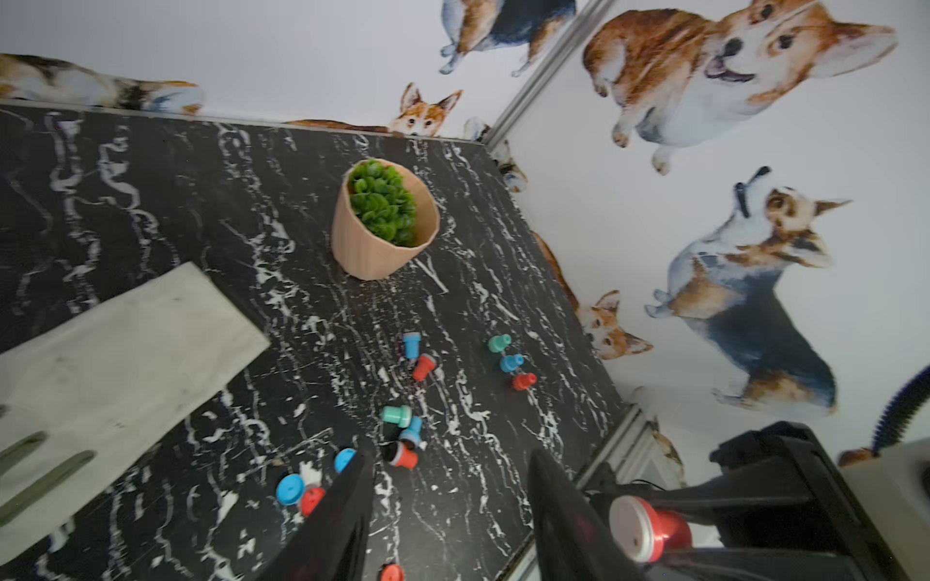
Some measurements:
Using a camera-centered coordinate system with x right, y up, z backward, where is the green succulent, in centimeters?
(-9.2, 9.7, -41.6)

